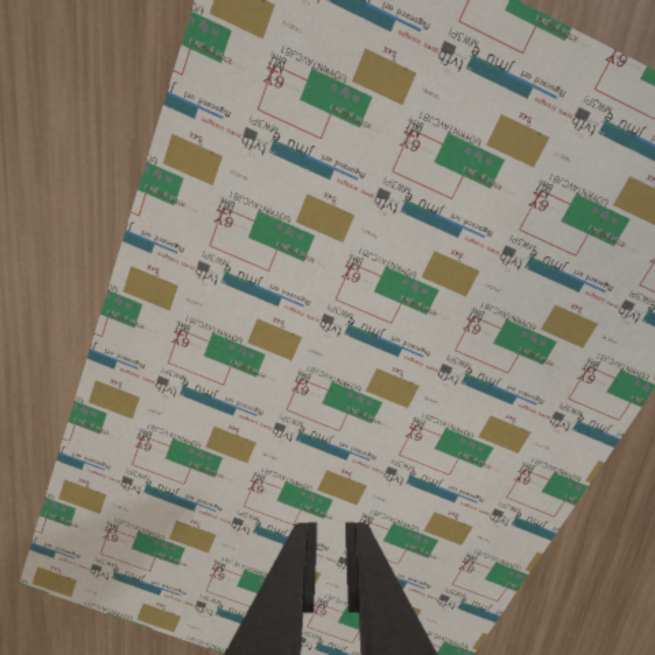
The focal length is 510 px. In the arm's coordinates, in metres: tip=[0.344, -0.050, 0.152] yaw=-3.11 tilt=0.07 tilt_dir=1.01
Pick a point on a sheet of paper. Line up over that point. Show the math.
Sheet of paper: at (385, 309)
Spot straight below the gripper: (339, 389)
Offset right in the picture ≈ 0.017 m
Offset up in the picture ≈ 0.033 m
Picture right, in the arm's axes = (cos(yaw), sin(yaw)) = (cos(-3.11), sin(-3.11)) = (-1.000, -0.032)
Picture up, in the arm's axes = (-sin(yaw), cos(yaw)) = (0.032, -1.000)
Move = offset right × picture right + offset up × picture up = 0.017 × (-1.000, -0.032) + 0.033 × (0.032, -1.000) = (-0.016, -0.034) m
Target = tip + move = (0.344, -0.050) + (-0.016, -0.034) = (0.328, -0.084) m
Distance to move = √((-0.016)² + (-0.034)²) = 0.038 m
Lined up before the move (within 0.02 m)? 0.038 ≥ 0.02, so no
